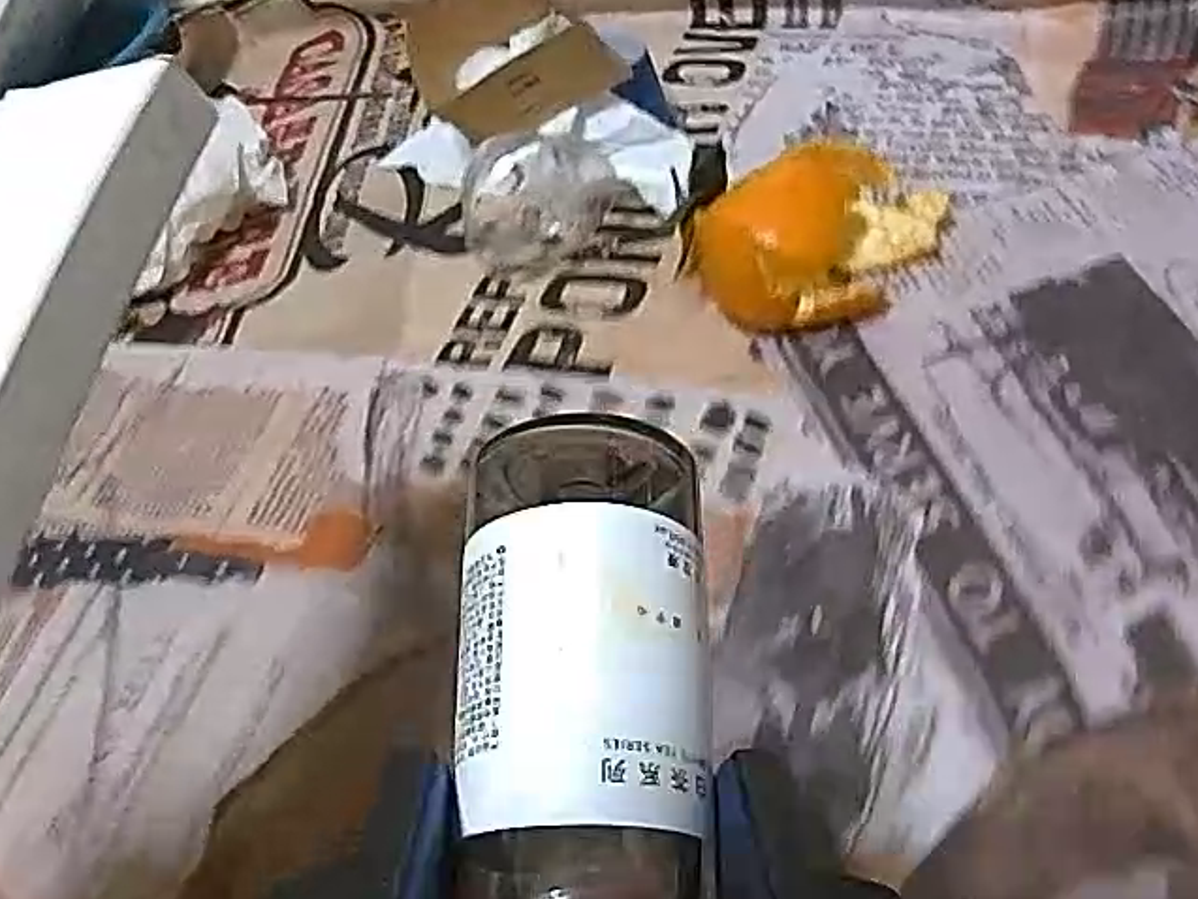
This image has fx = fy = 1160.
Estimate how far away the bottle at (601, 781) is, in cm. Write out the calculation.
Real size ≈ 2.5 cm
Opposite edges: (456, 781), (709, 781)
Apparent size = 709 - 456 = 253 px
Depth = focal length * real size / apparent size = 1160 * 2.5 / 253 = 11.5 cm
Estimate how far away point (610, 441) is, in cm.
12.3
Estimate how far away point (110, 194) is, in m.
0.164
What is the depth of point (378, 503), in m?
0.375
